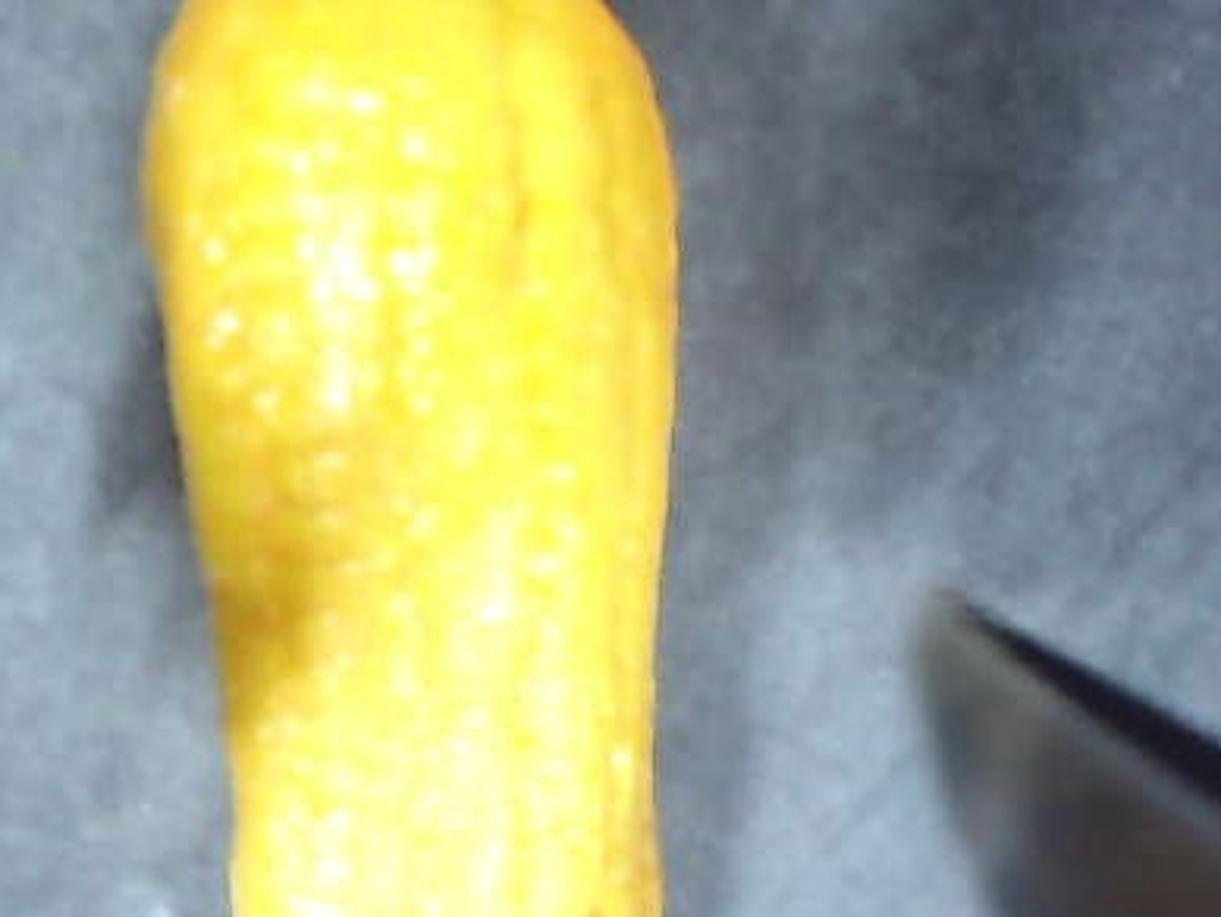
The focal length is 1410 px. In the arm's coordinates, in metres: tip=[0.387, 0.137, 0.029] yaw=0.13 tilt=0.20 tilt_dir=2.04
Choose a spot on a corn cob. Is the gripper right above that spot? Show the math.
Corn cob: pixel (425, 510)
Spot straight below the gripper: (463, 620)
Gap right in the image ≈ -0.002 m
Gap up in the image ≈ 0.018 m
Image right, in the arm's axes = (cos(yaw), sin(yaw)) = (cos(0.13), sin(0.13)) = (0.992, 0.130)
Image up, in the arm's axes = (-sin(yaw), cos(yaw)) = (-0.130, 0.992)
Move = gap right · image right + gap up · image up = -0.002 · (0.992, 0.130) + 0.018 · (-0.130, 0.992) = (-0.004, 0.018) m
New position = tip + move = (0.387, 0.137) + (-0.004, 0.018) = (0.383, 0.155) m
Length of the move = √((-0.004)² + 0.018²) = 0.018 m
Lined up (within 0.02 m)? 0.018 < 0.02, so yes
